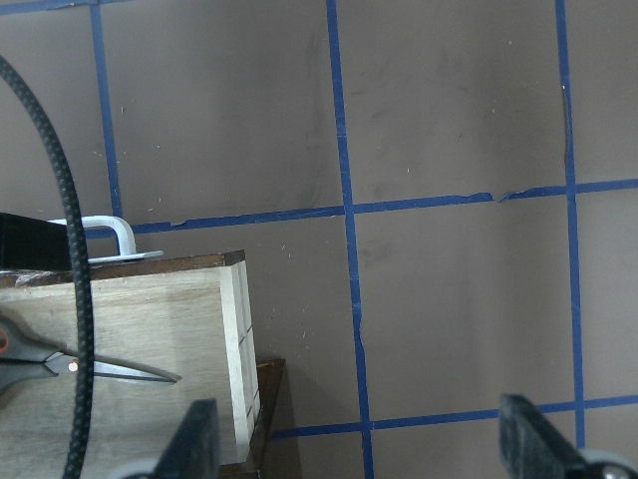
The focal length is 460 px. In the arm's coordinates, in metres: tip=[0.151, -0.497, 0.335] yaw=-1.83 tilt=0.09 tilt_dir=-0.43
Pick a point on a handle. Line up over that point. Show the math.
Handle: pixel (18, 346)
Where the gripper would land: (330, 290)
Error right in the picture: about -0.224 m
Error up in the picture: about -0.014 m
Picture right, in the arm's axes = (cos(yaw), sin(yaw)) = (cos(-1.83), sin(-1.83)) = (-0.256, -0.967)
Picture up, in the arm's axes = (-sin(yaw), cos(yaw)) = (0.967, -0.256)
Move = error right * picture right + error up * picture up = -0.224 * (-0.256, -0.967) + (-0.014) * (0.967, -0.256) = (0.044, 0.220) m
New position = tip + move = (0.151, -0.497) + (0.044, 0.220) = (0.195, -0.277) m
Length of the move = sqrt(0.044^2 + 0.220^2) = 0.224 m
Lined up already (within 0.02 m)? 0.224 >= 0.02, so no
